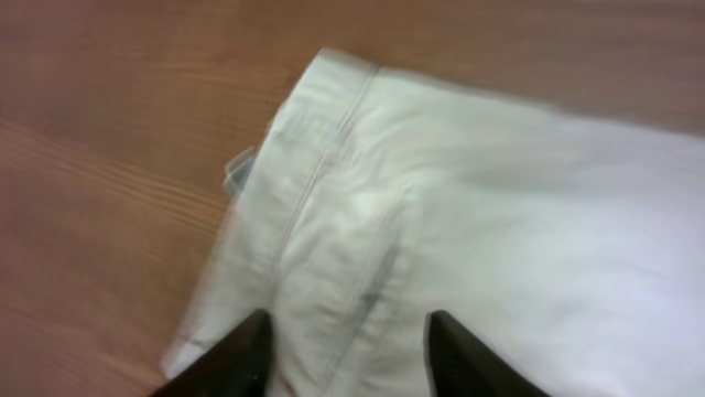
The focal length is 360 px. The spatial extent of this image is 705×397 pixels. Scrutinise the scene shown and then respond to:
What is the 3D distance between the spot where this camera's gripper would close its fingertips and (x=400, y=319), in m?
0.17

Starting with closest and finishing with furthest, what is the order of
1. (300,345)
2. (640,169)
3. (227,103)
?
(640,169), (300,345), (227,103)

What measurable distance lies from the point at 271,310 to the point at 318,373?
6.0 cm

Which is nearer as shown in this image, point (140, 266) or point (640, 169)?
point (640, 169)

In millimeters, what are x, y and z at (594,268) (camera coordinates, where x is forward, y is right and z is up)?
(225, 155, -45)

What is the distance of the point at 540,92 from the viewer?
0.818 ft

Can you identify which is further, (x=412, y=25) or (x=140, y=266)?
(x=140, y=266)

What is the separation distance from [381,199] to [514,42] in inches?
5.91

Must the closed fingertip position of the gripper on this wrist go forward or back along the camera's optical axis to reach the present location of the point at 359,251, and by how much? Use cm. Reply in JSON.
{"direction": "forward", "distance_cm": 17.2}

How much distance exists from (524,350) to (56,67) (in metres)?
0.55

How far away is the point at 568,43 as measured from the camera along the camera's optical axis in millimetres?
248

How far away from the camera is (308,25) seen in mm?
314

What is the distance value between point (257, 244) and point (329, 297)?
7.5 centimetres

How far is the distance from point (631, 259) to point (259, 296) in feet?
0.86

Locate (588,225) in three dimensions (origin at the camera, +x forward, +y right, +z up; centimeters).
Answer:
(22.9, 15.5, -1.8)

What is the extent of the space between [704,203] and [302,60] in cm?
29.9

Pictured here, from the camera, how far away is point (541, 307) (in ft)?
0.76

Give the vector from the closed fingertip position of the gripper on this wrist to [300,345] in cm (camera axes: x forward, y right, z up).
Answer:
(17.9, -3.7, -7.9)

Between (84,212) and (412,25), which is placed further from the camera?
(84,212)

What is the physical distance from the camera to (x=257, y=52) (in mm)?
327

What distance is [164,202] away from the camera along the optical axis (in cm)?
33.3

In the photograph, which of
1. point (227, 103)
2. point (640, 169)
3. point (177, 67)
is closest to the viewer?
point (640, 169)

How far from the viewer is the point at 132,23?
38.2 centimetres

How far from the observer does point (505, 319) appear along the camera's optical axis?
23.6 centimetres

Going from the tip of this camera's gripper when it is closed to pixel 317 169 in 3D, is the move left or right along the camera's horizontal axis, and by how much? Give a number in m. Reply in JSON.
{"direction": "left", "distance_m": 0.024}

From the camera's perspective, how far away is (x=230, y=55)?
1.100 feet

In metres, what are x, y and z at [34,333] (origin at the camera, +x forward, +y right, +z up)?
(0.359, -0.319, -0.138)
